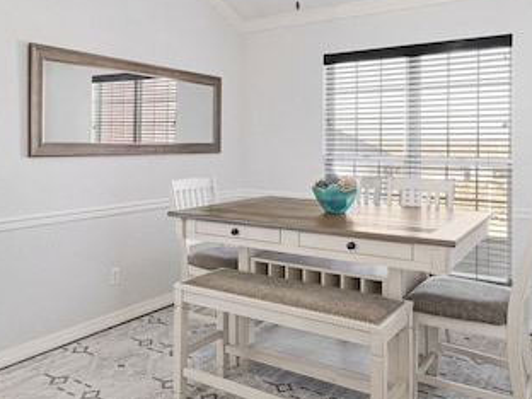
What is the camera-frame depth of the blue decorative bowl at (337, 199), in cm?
267.8
